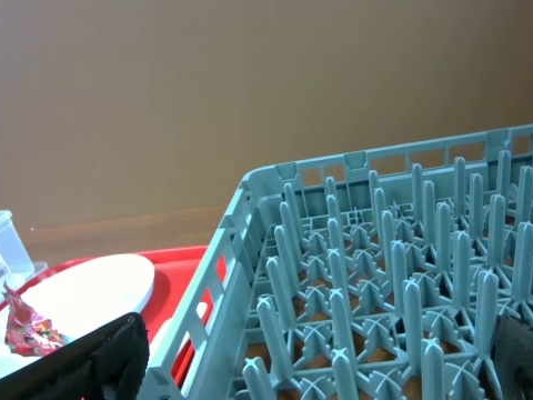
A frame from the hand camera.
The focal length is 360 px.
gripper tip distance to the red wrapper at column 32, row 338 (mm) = 392
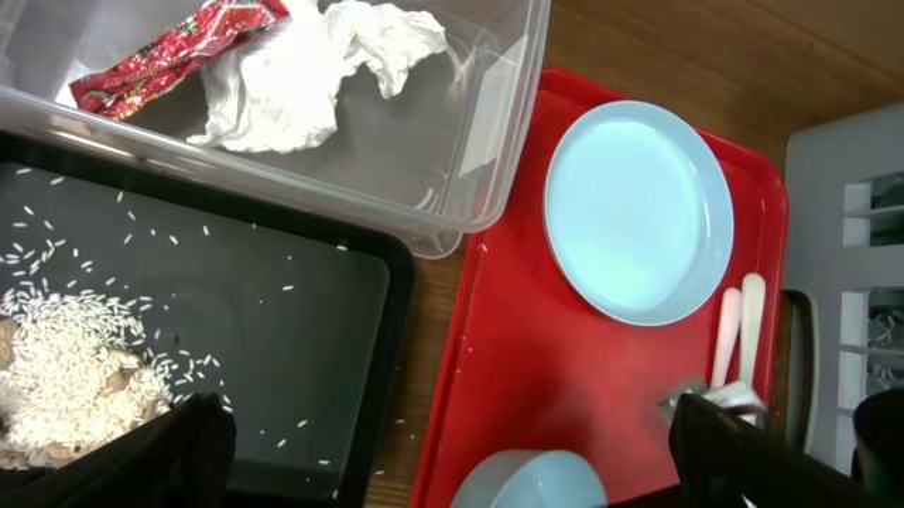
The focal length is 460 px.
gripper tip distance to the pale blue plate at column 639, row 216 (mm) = 342
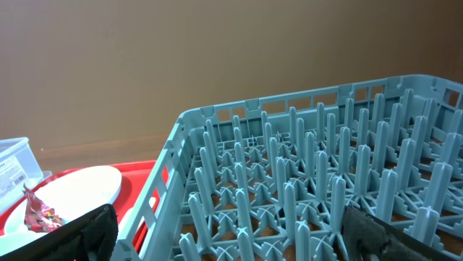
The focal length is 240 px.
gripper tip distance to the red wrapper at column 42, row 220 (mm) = 393
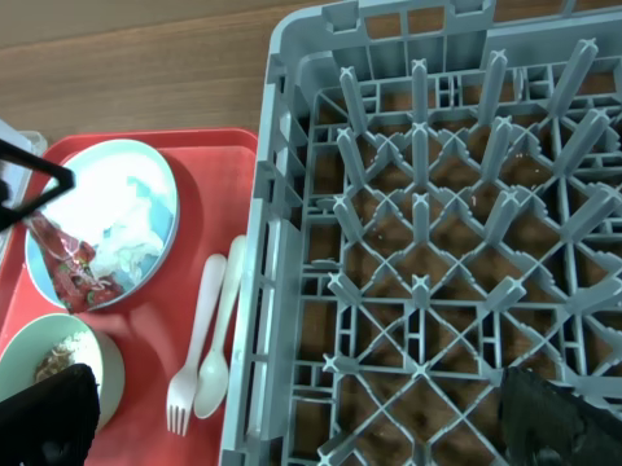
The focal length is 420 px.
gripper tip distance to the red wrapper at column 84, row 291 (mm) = 352
